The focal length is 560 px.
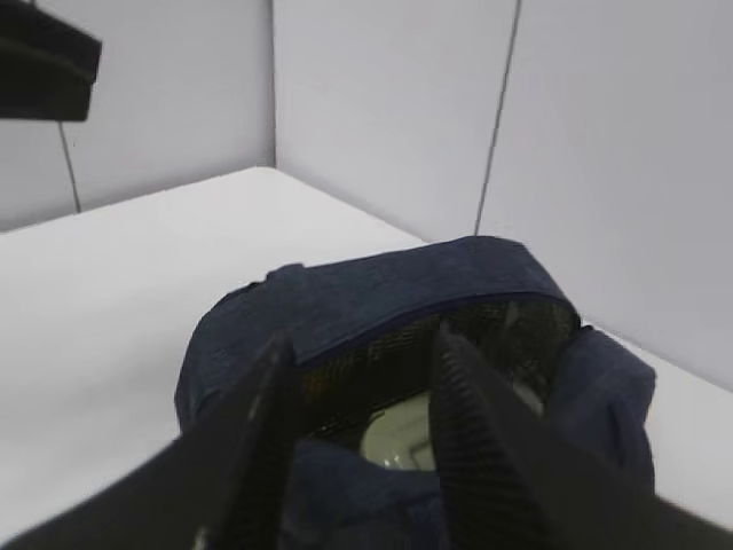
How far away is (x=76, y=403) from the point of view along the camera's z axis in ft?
1.52

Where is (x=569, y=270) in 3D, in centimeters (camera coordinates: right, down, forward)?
(21.8, 1.8, 61.3)

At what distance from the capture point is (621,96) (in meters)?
0.52

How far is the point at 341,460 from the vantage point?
22.4cm

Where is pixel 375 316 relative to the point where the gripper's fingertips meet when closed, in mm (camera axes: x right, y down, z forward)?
(4, 4, 146)

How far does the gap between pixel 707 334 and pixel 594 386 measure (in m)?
0.33

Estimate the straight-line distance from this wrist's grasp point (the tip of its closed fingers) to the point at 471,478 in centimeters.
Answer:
3.8

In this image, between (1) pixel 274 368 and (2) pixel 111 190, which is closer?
(1) pixel 274 368

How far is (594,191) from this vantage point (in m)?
0.56

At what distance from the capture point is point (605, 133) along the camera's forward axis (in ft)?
1.77

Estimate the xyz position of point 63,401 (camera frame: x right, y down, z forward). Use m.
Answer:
(-0.251, 0.121, 0.466)

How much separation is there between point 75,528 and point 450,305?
232 mm

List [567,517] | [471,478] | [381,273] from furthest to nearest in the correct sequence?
[381,273] > [471,478] > [567,517]

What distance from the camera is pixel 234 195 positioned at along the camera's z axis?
0.82 meters

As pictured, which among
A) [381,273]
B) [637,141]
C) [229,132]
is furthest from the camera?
[229,132]

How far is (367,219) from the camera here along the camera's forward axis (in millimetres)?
783

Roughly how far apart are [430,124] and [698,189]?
0.999 ft

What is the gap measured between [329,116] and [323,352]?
2.027ft

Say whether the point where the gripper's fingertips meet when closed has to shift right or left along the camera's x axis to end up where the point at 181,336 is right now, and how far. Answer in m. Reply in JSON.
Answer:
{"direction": "left", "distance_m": 0.180}

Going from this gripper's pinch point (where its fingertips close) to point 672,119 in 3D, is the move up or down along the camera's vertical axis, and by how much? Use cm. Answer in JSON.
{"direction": "up", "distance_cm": 14.3}

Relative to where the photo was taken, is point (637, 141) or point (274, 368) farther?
point (637, 141)

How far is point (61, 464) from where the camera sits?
41.4cm

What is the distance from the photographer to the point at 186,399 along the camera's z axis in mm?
266

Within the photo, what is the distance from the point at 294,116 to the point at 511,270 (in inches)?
25.26

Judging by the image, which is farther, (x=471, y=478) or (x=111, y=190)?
(x=111, y=190)

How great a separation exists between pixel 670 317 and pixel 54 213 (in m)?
0.74

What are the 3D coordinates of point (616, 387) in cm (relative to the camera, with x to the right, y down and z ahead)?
(12.1, 6.5, 27.7)
